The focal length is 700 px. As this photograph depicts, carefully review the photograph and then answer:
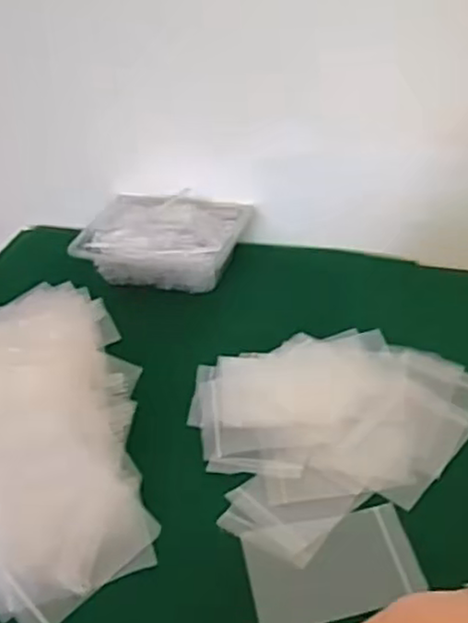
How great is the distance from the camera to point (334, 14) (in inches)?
35.34

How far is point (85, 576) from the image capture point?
507 millimetres

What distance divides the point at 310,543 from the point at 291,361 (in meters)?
0.183

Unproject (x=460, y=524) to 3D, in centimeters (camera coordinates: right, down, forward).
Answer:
(17.1, 16.2, 51.2)

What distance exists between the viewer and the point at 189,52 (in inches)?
36.25

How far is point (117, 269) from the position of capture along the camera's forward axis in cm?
78.1

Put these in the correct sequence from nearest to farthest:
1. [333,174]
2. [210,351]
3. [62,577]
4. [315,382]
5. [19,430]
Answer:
[62,577] < [19,430] < [315,382] < [210,351] < [333,174]

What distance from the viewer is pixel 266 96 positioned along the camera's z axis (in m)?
0.931

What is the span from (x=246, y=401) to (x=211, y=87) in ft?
1.574

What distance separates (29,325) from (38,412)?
0.374ft

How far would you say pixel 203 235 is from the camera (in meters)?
0.762

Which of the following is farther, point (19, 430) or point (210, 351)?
point (210, 351)

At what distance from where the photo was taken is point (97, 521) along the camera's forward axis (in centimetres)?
53.2

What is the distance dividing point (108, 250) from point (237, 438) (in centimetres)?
28.6

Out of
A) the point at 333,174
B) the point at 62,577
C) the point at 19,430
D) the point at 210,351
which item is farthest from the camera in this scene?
the point at 333,174

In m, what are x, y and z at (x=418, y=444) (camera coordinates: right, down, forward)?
(0.152, 0.110, 0.563)

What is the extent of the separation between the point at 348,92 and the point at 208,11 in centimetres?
19.7

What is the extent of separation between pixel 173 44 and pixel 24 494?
0.614 meters

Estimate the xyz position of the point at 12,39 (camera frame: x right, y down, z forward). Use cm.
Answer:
(-26.6, -32.6, 90.5)

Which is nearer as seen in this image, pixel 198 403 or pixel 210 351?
pixel 198 403

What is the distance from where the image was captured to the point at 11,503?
0.517 metres

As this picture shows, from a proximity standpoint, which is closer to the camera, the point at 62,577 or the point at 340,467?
the point at 62,577

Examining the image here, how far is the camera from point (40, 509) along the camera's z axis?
20.55 inches
